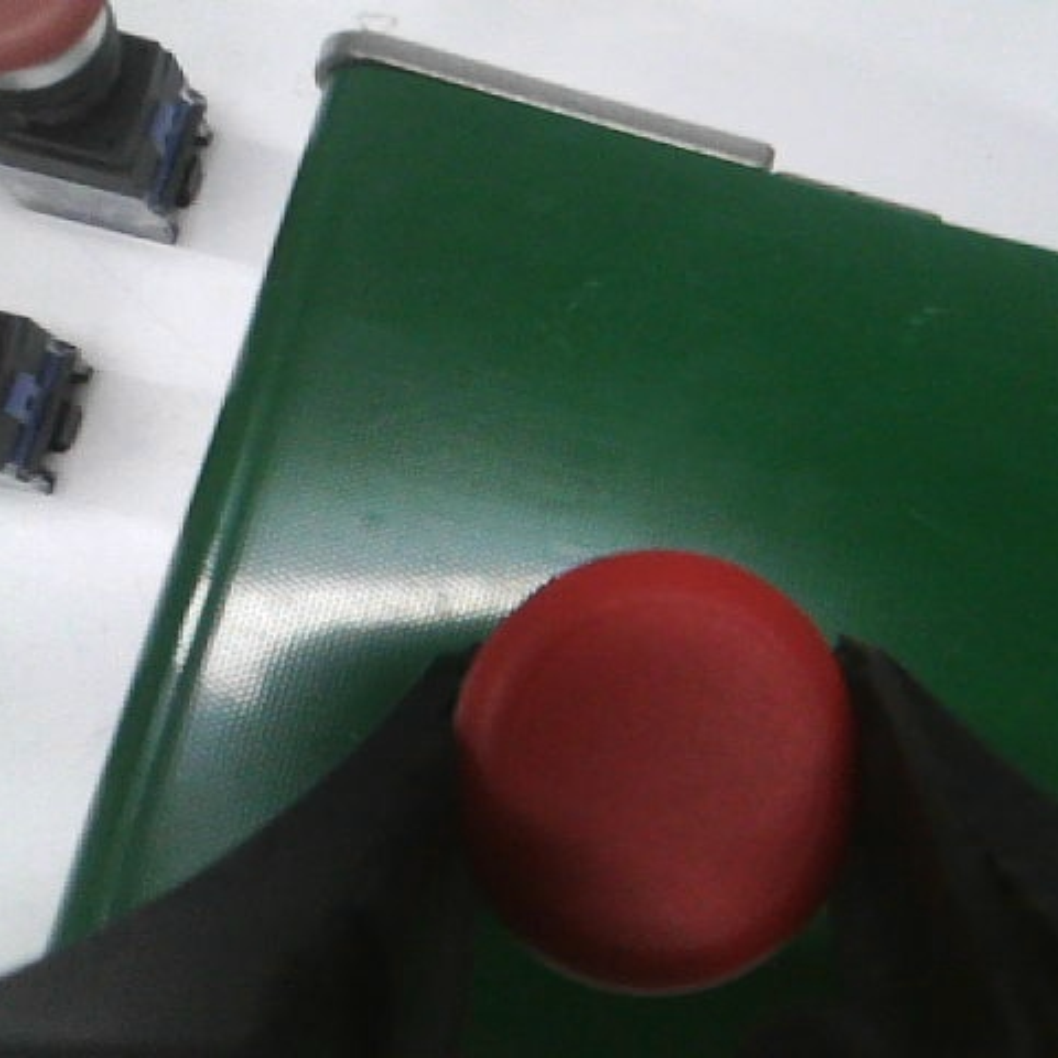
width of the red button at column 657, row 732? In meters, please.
0.038 m
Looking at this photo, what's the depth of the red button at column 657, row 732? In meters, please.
0.105 m
